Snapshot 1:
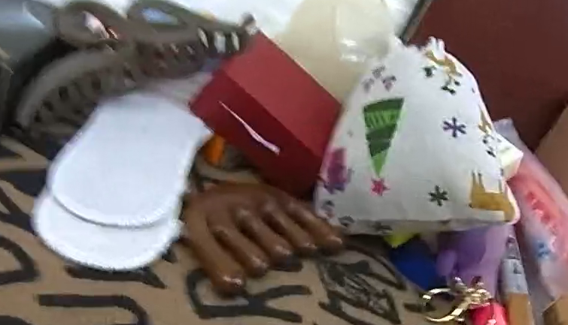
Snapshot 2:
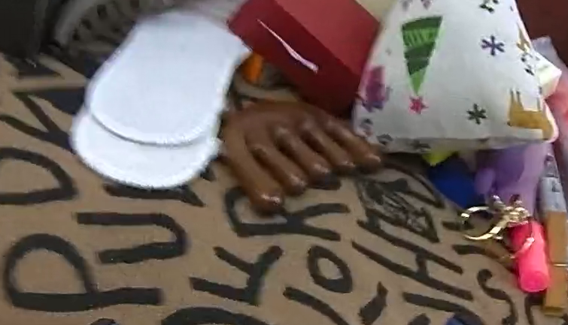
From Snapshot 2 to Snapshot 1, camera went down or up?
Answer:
up
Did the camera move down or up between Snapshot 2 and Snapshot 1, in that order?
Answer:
up
